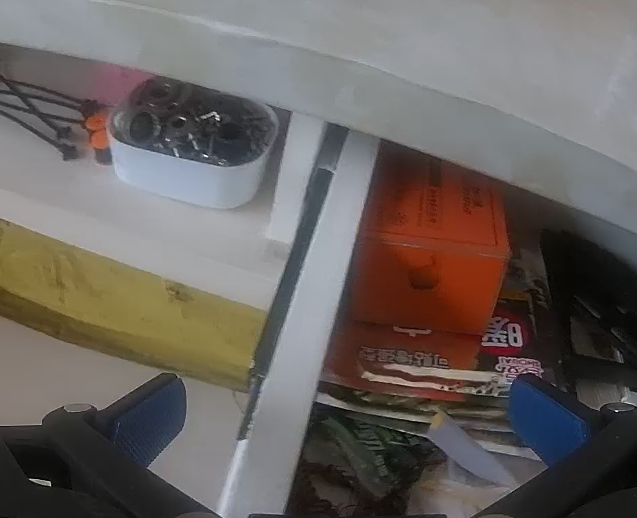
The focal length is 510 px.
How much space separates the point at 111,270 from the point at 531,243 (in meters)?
0.331

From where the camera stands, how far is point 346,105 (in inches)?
7.85

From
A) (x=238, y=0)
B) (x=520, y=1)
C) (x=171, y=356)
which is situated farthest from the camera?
(x=171, y=356)

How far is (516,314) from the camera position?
257 mm

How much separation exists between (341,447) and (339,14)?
0.649 feet

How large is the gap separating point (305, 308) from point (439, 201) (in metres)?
0.095

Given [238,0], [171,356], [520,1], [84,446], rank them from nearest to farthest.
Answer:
[84,446], [238,0], [520,1], [171,356]

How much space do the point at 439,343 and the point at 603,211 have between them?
4.02 inches

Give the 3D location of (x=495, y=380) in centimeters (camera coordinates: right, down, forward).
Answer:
(8.4, 5.8, 22.7)

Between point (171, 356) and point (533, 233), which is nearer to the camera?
point (533, 233)

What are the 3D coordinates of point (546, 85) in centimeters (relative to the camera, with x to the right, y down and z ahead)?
(10.7, -8.3, 21.2)

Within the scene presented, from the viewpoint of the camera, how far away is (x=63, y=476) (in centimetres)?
8.0

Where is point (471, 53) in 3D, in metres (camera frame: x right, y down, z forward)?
(0.070, -0.095, 0.213)

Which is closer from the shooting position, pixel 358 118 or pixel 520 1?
pixel 358 118

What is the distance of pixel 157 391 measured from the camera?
113 millimetres

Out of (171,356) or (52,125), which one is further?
(171,356)

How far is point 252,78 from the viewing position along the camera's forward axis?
198mm

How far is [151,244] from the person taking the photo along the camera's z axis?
30.6 centimetres

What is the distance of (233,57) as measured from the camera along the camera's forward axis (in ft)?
0.632

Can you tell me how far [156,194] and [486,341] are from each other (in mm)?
224

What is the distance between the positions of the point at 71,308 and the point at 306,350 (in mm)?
370

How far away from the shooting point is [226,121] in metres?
0.313

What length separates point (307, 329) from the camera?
0.180m
